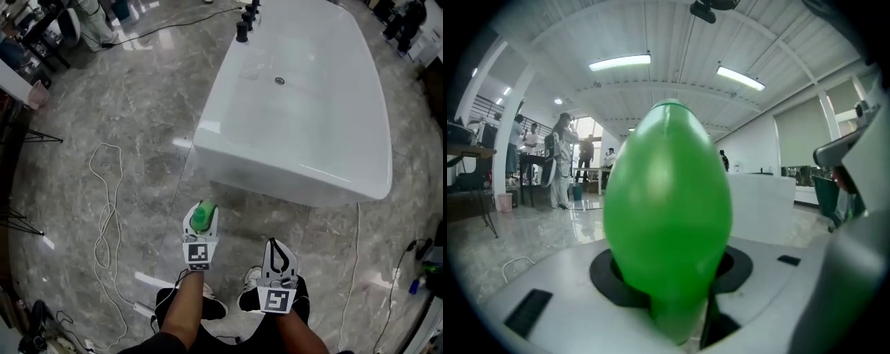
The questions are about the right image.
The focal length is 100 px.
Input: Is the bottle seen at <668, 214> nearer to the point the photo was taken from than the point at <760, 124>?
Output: yes
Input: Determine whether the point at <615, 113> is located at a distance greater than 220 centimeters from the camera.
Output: yes
